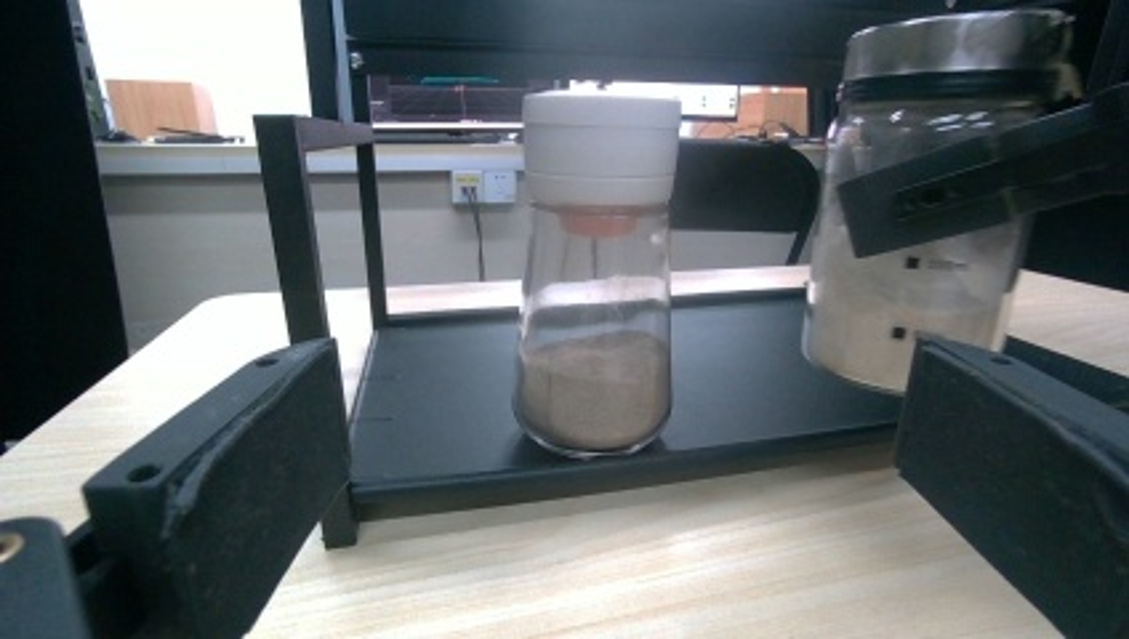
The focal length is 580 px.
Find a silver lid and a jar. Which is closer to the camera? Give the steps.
Silver lid: pixel (989, 41), depth ≈ 17.5 cm
Jar: pixel (600, 139), depth ≈ 20.0 cm
Compare the depths: 17.5 < 20.0
Closer: silver lid
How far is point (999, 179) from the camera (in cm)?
15.9
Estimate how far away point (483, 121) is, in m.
1.91
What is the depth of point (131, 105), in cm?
333.2
